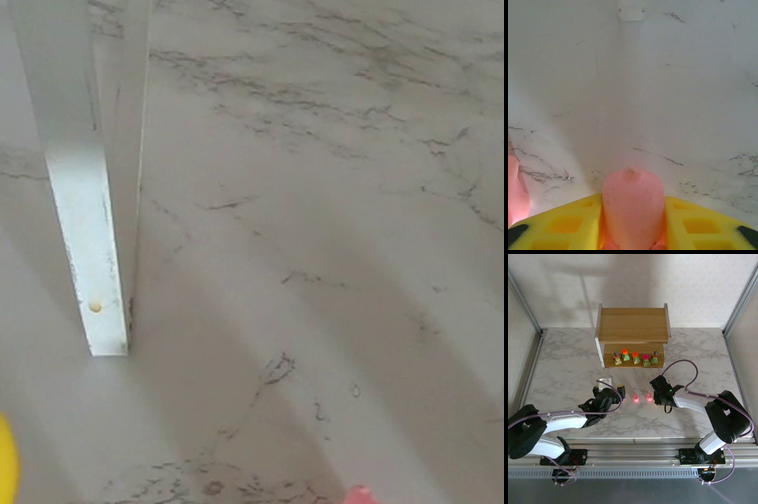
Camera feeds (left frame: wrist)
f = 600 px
what move, relative to the hand itself, reaches the white shelf leg at (84, 175)
In cm, please. Answer in JSON. Count left and up and forward as positive. Answer: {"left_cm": 4.3, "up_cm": 2.8, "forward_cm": 4.8}
